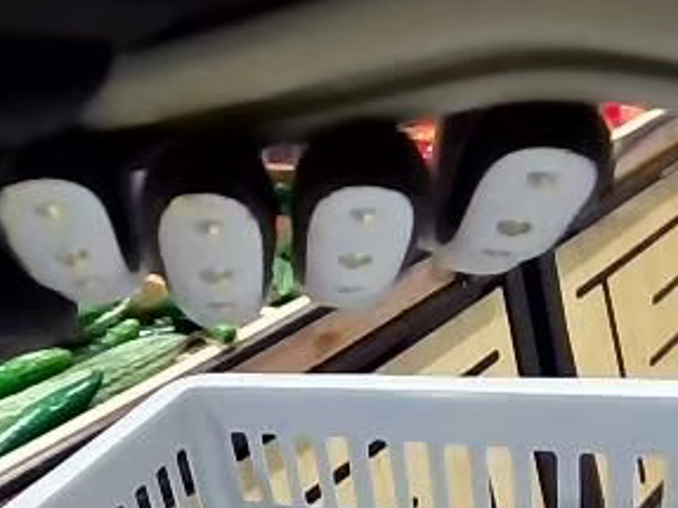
(1) Work out how far point (553,76) is from point (74,476). Use centimeters. Just the number.
Solution: 20.6
(2) Point (183,239) and point (74,476): which one is nearer to the camera?
Solution: point (183,239)
(3) Estimate the camera's range to point (116,379). Use centimeters. Just the number.
Solution: 57.2
(4) Is it point (466,438) or point (553,76) that's farther from the camera?
Solution: point (466,438)
(5) I need to know which is nearer the camera, point (665,421) or point (279,402).
Solution: point (665,421)
(6) Estimate the distance that separates point (279,402) and point (116,379). Use centimeters. Just the number.
Solution: 32.0
